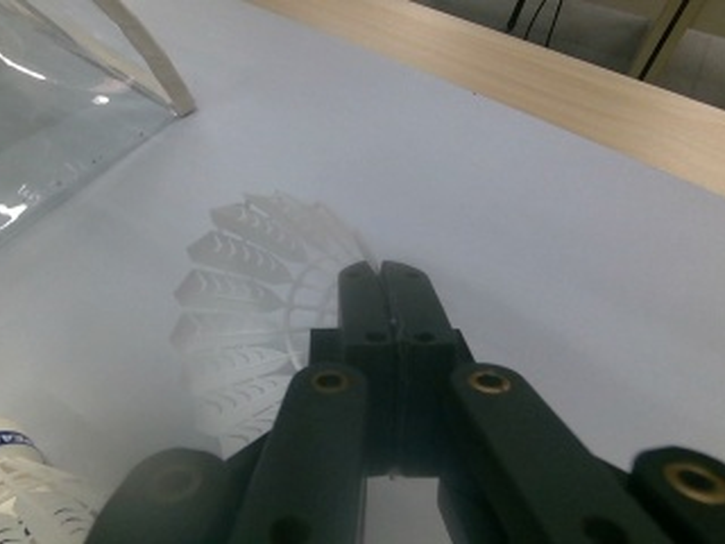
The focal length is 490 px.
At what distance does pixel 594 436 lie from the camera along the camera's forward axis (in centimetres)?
15.9

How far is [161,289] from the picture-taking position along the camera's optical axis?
0.595ft

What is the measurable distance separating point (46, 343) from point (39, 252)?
43 mm

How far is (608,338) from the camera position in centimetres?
17.9

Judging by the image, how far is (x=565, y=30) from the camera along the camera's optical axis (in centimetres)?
148.2

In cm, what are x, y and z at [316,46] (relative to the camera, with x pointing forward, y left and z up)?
(27.6, 2.7, 12.8)

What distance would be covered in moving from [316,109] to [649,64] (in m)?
1.263

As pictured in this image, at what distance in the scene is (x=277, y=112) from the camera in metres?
0.243

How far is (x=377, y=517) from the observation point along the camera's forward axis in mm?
142

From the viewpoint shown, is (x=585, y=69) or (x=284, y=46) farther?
(x=585, y=69)

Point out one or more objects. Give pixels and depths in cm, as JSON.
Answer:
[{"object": "white shuttlecock", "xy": [241, 307], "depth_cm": 17.6}]

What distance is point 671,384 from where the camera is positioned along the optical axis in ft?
0.560

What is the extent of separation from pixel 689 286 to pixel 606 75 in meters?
0.172

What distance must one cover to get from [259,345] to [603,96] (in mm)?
254

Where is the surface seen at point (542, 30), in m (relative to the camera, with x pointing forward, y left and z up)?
(1.412, -0.507, 0.682)

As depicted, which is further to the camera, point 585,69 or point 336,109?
point 585,69

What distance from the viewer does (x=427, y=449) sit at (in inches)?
3.21

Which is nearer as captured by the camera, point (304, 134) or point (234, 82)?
point (304, 134)
